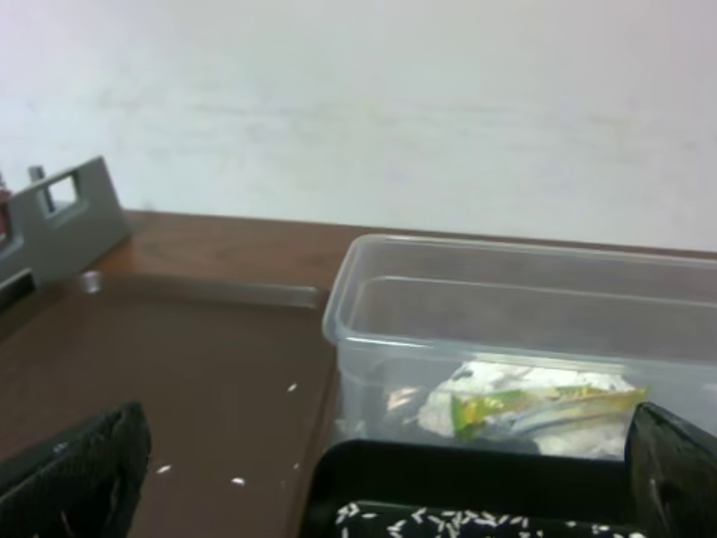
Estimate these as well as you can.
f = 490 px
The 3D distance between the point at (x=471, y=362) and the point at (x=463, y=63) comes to 14.8 inches.
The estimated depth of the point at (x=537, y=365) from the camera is 9.8 inches.
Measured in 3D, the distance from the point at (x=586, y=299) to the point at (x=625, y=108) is 10.5 inches.
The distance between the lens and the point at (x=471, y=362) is 10.2 inches.
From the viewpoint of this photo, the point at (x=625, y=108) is 19.9 inches away.
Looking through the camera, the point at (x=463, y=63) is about 20.2 inches away.
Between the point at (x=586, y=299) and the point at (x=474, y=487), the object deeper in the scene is the point at (x=586, y=299).
